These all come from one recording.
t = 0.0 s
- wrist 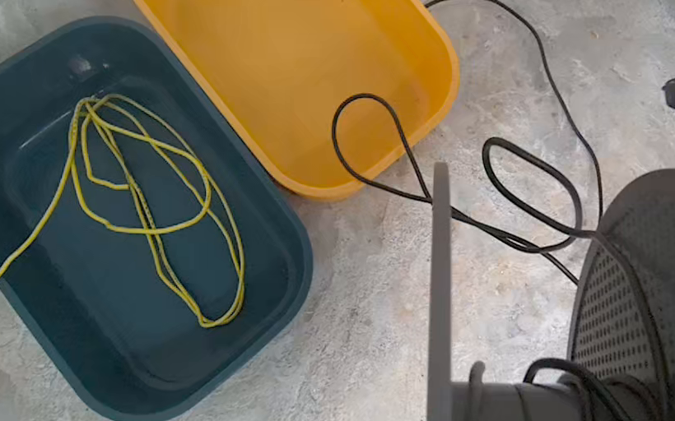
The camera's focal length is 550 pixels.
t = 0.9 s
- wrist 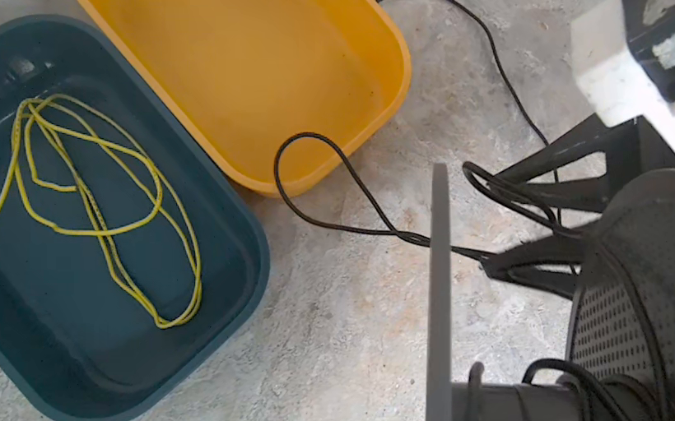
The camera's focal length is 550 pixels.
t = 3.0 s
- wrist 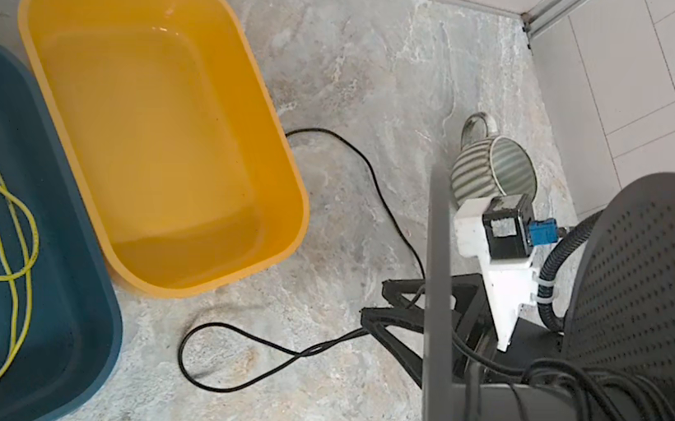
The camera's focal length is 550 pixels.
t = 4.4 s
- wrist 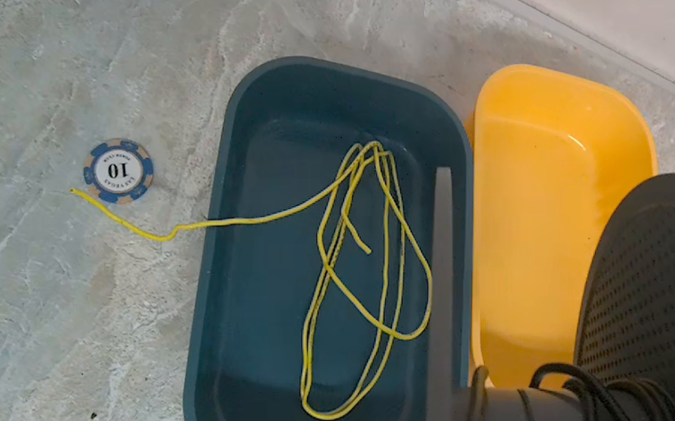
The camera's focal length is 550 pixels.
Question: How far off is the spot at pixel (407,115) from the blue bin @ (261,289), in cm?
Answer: 15.3 centimetres

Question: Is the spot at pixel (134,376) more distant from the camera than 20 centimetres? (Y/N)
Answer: Y

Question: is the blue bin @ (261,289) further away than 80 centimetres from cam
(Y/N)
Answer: N

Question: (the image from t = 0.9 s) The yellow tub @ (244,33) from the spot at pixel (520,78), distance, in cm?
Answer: 24.4 centimetres

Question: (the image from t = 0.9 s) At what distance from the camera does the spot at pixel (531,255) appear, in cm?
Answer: 24.0 centimetres

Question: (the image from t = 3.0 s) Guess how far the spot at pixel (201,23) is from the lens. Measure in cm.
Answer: 52.5 centimetres

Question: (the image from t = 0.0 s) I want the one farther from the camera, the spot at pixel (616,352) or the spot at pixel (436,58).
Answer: the spot at pixel (436,58)

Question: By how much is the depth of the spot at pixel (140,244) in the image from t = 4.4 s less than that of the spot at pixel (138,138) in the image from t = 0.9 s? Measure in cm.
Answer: 7.2 centimetres

